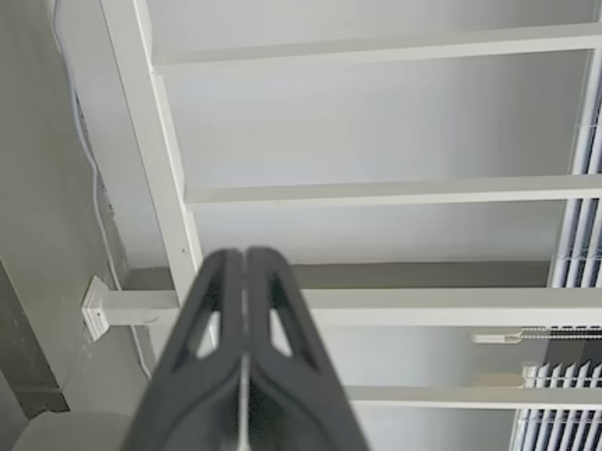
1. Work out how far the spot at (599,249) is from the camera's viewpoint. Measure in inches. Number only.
37.6
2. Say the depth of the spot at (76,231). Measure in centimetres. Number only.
95.6
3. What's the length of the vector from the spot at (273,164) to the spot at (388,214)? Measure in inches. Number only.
8.3
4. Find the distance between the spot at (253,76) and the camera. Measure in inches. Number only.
40.2
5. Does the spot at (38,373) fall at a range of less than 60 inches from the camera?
yes
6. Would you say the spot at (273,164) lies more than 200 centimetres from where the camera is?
no
